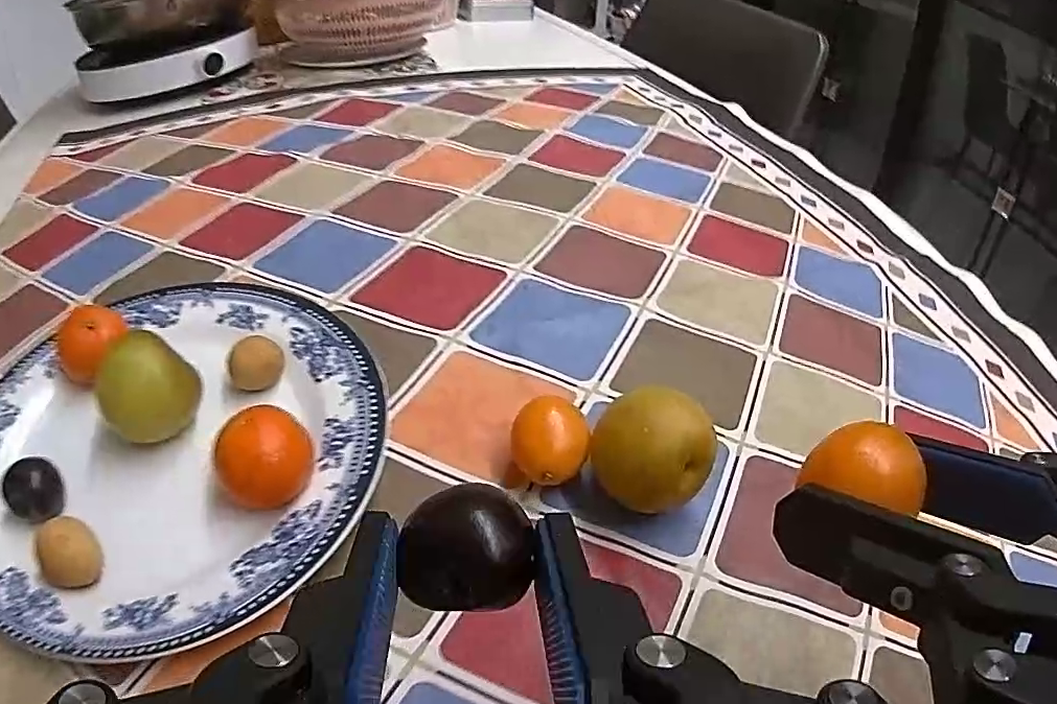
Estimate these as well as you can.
Input: Dragging both straight at the camera, does the hotpot cooker reach it after the green pear near x=146, y=389?
Output: yes
Input: Suppose the hotpot cooker were placed in the green pear near x=146, y=389's spot. Would it appear larger in the camera image than it does now?
Output: yes
Input: Scanning the image column by column from right to left, which do you reach first, the hotpot cooker or the dark plum?
Output: the dark plum
Input: Viewed from the camera, which direction does the green pear near x=146, y=389 move if it trades places with the dark plum: left or right?
Output: right
Input: In OpenGL-style texture coordinates with v = 0 at the bottom of the image, which has the greater v, the hotpot cooker or the green pear near x=146, y=389?
Output: the hotpot cooker
Input: If they were exactly equal in size, which would fill less of the frame: the yellow pear near x=653, y=449 or the dark plum?
Output: the yellow pear
